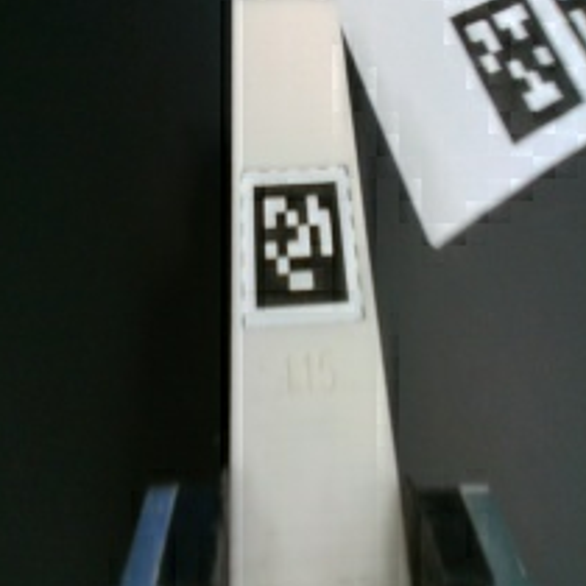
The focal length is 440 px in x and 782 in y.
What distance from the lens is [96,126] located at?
168 millimetres

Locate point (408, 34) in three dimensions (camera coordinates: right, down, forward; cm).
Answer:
(5.4, -6.7, 20.4)

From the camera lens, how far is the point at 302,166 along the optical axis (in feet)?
0.34

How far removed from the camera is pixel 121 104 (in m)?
0.17

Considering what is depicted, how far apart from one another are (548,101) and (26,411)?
0.724 ft

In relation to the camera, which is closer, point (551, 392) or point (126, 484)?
point (126, 484)

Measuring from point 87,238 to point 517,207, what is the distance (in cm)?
16.6

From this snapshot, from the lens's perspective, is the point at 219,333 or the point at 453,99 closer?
the point at 219,333

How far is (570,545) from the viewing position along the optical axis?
0.471ft

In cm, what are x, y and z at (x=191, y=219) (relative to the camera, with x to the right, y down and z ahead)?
(-3.8, -1.5, 16.2)

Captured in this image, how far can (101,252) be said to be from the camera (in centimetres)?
15.3

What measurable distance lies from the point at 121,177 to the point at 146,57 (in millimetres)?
37

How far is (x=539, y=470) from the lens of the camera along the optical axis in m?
0.15

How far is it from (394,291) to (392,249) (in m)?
0.01

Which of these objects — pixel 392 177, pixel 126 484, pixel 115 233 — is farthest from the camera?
pixel 392 177

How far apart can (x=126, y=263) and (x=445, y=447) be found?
114mm

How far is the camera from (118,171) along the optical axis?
0.16 meters

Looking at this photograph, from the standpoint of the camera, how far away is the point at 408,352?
0.512 ft

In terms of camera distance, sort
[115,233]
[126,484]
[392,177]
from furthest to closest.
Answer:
[392,177] → [115,233] → [126,484]

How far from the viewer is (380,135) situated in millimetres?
184

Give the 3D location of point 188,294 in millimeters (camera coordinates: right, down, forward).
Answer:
(-36, 0, 153)

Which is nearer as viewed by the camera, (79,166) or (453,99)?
(79,166)

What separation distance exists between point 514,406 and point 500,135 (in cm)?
7.2
